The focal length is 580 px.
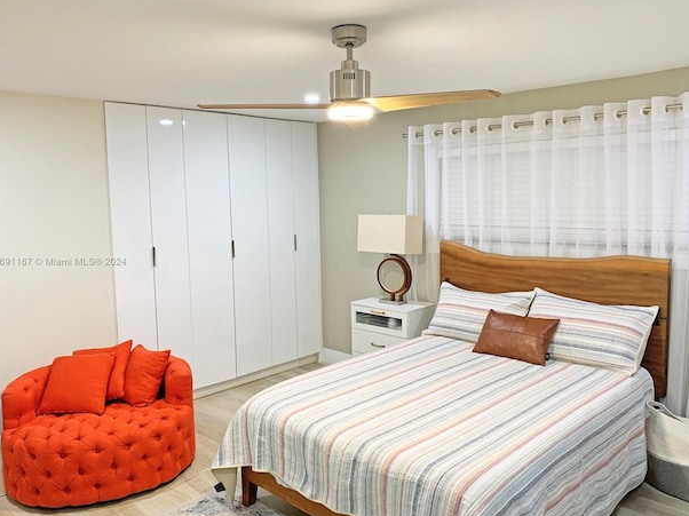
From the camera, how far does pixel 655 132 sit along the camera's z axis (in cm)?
338

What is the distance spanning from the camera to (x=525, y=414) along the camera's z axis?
266 centimetres

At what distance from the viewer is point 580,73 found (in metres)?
3.44

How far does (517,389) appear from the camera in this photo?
9.87ft

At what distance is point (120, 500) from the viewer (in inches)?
124

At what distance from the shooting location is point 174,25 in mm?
2344

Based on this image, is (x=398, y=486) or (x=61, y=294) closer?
(x=398, y=486)

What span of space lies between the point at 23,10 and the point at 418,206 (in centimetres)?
310

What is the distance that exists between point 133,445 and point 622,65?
11.2 ft

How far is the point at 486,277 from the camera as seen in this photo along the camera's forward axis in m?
4.19

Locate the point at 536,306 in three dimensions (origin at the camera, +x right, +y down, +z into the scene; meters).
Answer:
(1.24, 0.31, 3.74)

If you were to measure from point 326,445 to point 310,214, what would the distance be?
3185mm

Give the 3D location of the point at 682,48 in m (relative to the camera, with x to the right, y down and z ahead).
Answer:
(1.69, -1.04, 2.90)

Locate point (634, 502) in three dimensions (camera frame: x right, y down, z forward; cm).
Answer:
(153, 129, 305)

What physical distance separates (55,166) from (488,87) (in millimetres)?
2921

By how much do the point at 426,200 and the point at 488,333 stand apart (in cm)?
131

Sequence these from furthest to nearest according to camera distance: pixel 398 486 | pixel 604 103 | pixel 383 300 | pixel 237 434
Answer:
pixel 383 300
pixel 604 103
pixel 237 434
pixel 398 486

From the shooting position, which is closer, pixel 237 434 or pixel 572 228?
pixel 237 434

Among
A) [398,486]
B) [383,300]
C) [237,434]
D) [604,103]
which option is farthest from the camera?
[383,300]

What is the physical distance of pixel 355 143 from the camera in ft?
16.7

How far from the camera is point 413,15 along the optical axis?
2.27m

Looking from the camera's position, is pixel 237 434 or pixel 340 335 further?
pixel 340 335

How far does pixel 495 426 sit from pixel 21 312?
3.05 metres
